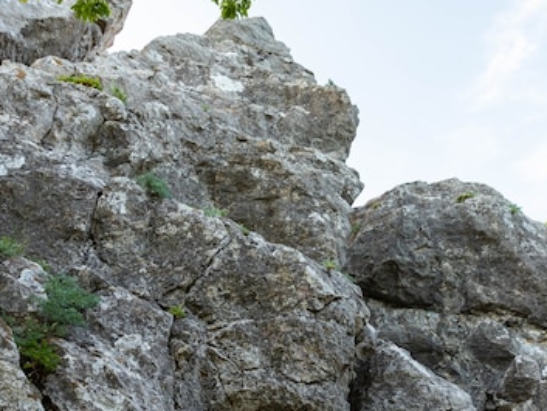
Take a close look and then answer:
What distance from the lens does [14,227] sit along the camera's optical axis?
12993mm

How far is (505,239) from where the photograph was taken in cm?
2177

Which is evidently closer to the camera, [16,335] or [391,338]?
[16,335]

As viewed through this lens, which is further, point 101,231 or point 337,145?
point 337,145

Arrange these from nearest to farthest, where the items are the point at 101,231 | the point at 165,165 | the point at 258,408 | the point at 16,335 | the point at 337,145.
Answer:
the point at 16,335 < the point at 258,408 < the point at 101,231 < the point at 165,165 < the point at 337,145

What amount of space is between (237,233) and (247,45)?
20660 millimetres

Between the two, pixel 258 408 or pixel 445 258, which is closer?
pixel 258 408

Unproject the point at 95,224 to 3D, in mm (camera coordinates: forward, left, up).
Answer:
(13816, 4092, -440)

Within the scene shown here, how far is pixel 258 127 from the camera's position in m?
25.1

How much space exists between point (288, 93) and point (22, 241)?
713 inches

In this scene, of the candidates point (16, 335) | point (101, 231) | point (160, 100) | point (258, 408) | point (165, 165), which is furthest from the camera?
point (160, 100)

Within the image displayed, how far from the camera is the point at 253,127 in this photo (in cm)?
2491

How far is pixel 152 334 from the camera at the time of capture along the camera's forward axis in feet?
37.9

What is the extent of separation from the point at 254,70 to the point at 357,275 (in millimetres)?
13695

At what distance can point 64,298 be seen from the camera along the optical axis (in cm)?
1044

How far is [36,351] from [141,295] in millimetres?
3734

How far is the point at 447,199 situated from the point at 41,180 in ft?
51.5

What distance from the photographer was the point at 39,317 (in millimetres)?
10007

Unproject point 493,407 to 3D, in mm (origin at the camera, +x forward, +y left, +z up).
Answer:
(17506, -6740, -6162)

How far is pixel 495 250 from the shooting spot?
21.6 m

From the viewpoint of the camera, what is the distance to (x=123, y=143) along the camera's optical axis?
1789cm

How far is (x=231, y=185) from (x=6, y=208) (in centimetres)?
791

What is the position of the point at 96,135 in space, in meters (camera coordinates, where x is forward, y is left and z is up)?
(17.84, 5.19, 2.04)
